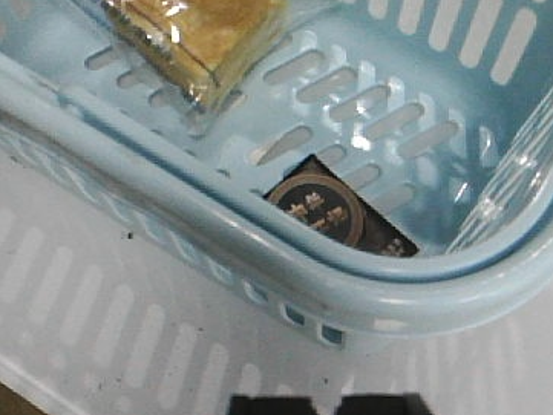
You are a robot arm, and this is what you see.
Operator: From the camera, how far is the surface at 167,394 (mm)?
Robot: 361 millimeters.
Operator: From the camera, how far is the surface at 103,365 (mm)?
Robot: 367 millimeters.
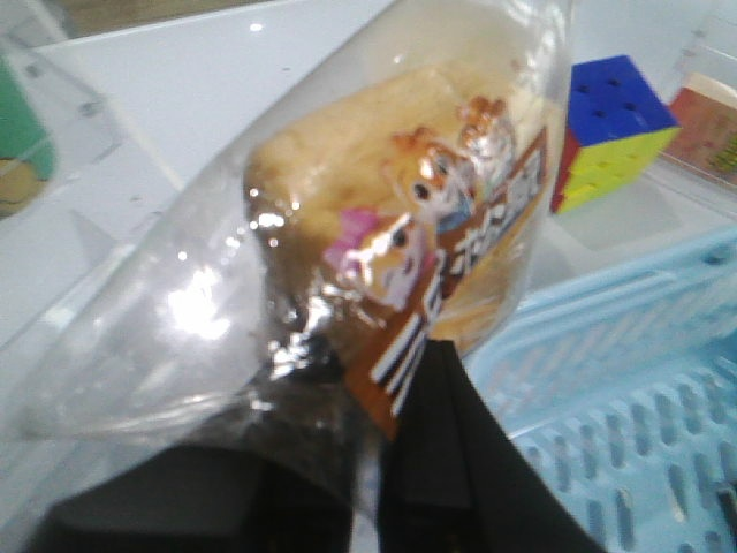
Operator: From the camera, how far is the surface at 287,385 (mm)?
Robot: 92 millimeters.
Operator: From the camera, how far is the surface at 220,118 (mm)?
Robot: 561 millimeters.
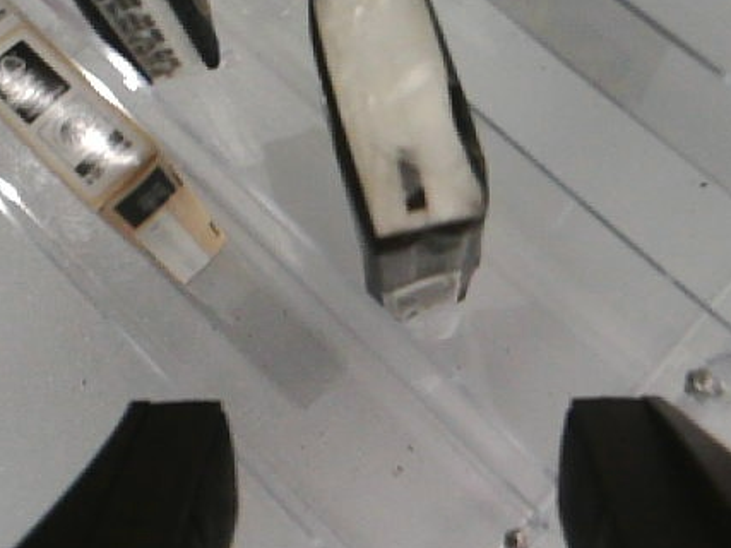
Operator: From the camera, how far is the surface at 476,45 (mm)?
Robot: 322 millimeters.
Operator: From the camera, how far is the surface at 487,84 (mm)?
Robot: 318 millimeters.
